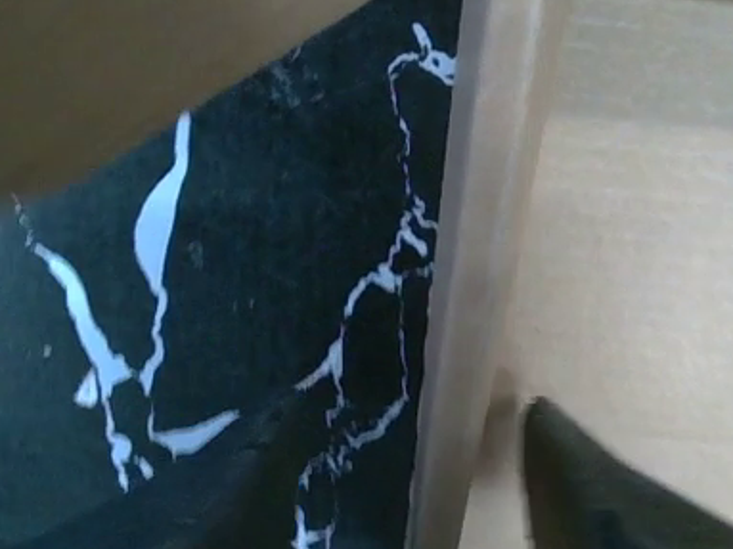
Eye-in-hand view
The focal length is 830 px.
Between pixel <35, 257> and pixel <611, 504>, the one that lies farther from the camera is pixel <35, 257>.
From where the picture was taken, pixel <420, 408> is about 15.9 centimeters away.
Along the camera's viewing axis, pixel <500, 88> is 13.4 centimeters out.
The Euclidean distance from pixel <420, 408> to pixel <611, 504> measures 7.1 centimeters.
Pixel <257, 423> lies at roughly 12.7 centimeters from the camera.
